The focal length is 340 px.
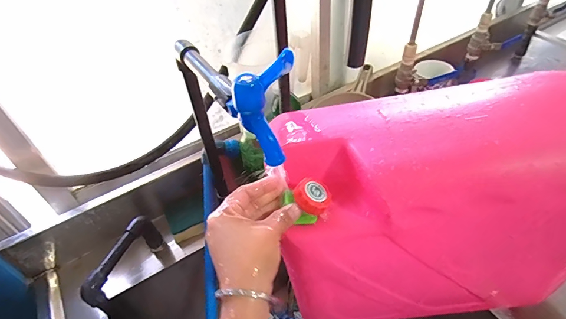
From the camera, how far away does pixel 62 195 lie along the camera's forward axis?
720 millimetres

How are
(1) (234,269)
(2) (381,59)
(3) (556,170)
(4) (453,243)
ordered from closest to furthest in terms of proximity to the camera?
(1) (234,269), (3) (556,170), (4) (453,243), (2) (381,59)

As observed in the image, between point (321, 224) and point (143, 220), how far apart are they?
14.94 inches

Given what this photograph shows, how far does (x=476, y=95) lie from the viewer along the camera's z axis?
0.371 m

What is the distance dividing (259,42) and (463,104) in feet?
1.513

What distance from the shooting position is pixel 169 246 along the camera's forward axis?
2.214 ft

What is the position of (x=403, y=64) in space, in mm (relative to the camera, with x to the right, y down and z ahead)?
(259, -203, 728)

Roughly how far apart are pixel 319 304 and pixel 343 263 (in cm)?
10.6

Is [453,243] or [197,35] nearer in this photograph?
[453,243]

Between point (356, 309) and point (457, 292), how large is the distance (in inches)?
5.07

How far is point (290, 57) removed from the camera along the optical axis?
1.022ft

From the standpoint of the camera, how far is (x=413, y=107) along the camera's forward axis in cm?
37.2

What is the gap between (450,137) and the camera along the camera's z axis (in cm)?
33.2

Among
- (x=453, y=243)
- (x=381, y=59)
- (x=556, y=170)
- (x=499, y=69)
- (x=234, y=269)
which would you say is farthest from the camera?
(x=499, y=69)

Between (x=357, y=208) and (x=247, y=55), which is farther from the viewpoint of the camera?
(x=247, y=55)

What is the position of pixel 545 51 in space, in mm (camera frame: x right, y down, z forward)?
(838, -345, 1080)

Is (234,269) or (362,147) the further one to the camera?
(362,147)

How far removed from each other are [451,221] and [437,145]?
0.251ft

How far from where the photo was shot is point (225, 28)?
68.9cm

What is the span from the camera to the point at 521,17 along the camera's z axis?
3.105 feet

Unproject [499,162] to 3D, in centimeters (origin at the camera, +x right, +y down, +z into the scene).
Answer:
(20.2, 0.2, 31.6)

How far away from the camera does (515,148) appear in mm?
321

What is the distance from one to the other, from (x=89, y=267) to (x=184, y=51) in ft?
1.590
